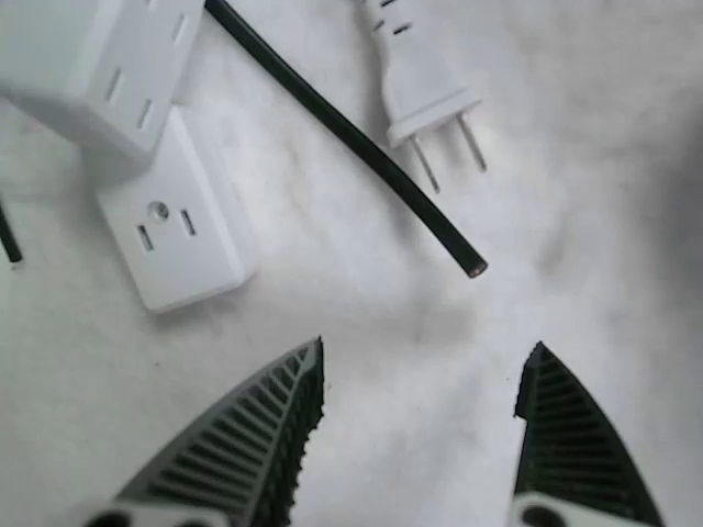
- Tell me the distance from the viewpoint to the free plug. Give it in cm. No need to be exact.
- ~12 cm.
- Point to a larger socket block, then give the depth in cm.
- (93, 54), 9 cm
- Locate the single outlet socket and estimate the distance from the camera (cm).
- (175, 226), 12 cm
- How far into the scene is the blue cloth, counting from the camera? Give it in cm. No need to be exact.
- The camera can't see the blue cloth from here.
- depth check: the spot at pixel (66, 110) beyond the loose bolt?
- I can't spot any loose bolt.
